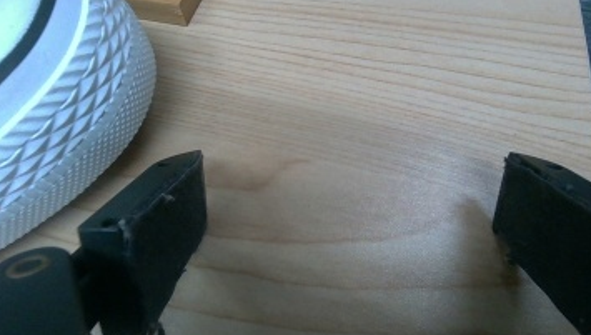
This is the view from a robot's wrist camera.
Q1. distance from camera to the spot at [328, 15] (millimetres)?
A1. Roughly 138 mm

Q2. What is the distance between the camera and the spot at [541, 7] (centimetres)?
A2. Roughly 13.4 cm

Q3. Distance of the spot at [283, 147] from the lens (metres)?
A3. Roughly 0.115 m

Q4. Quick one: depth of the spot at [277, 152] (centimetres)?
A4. Roughly 11.4 cm

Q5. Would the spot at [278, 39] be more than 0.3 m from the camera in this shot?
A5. No

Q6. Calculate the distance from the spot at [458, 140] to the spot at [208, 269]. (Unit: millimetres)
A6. Roughly 84 mm

